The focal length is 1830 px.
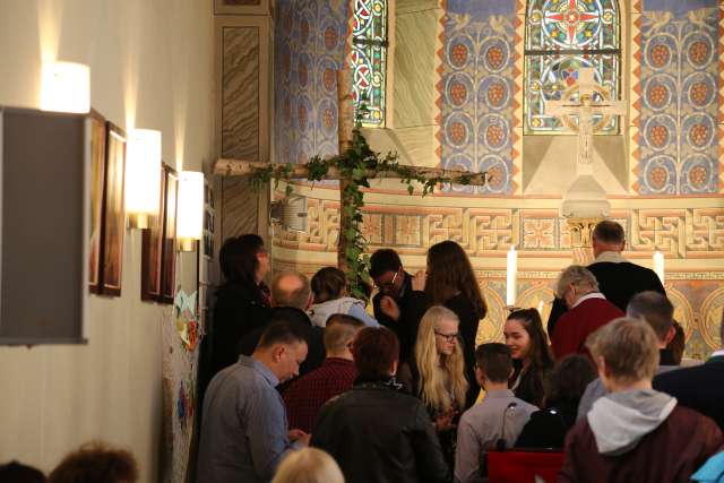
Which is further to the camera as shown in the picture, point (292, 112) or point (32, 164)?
point (292, 112)

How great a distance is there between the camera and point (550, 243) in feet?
64.3

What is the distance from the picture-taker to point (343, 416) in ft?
21.1

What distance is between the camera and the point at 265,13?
1396 cm

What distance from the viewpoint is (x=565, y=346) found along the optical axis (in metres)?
8.80

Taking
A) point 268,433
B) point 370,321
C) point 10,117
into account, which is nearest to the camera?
point 10,117

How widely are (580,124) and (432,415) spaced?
1068 centimetres

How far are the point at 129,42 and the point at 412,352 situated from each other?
2783mm

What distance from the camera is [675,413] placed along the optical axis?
5014mm

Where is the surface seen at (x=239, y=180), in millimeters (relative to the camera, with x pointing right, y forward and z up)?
(-920, 13707, 458)

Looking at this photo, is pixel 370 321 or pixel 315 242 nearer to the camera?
pixel 370 321

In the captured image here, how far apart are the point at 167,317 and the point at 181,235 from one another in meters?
0.76

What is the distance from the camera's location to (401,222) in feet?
62.0

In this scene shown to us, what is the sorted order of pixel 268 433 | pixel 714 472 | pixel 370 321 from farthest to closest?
pixel 370 321, pixel 268 433, pixel 714 472

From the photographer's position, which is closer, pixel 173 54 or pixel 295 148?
pixel 173 54

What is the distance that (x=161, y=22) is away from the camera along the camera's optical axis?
9387mm

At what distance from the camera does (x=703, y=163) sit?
64.2 feet

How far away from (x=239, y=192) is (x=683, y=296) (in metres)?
6.99

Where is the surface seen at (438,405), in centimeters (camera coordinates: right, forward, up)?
(37, 881, -79)

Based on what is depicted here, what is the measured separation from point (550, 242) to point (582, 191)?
130 centimetres

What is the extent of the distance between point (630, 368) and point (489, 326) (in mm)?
14101

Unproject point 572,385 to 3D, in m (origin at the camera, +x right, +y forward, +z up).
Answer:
(0.79, 6.86, -0.54)

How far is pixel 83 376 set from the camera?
6.56 metres
